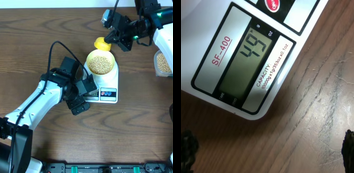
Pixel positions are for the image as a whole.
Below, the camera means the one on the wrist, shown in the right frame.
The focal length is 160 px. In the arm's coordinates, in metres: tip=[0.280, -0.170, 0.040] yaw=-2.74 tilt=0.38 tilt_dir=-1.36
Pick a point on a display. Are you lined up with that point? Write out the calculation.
Display: pixel (249, 60)
Going straight down, the gripper lands at: (266, 117)
Offset right in the picture ≈ -0.014 m
Offset up in the picture ≈ 0.051 m
Picture right, in the arm's axes = (cos(yaw), sin(yaw)) = (cos(-2.74), sin(-2.74)) = (-0.920, -0.391)
Picture up, in the arm's axes = (-sin(yaw), cos(yaw)) = (0.391, -0.920)
Move = offset right * picture right + offset up * picture up = -0.014 * (-0.920, -0.391) + 0.051 * (0.391, -0.920) = (0.033, -0.041) m
New position = tip + move = (0.280, -0.170) + (0.033, -0.041) = (0.313, -0.211) m
Length of the move = sqrt(0.033^2 + (-0.041)^2) = 0.053 m
Lined up (within 0.02 m)? 0.053 >= 0.02, so no
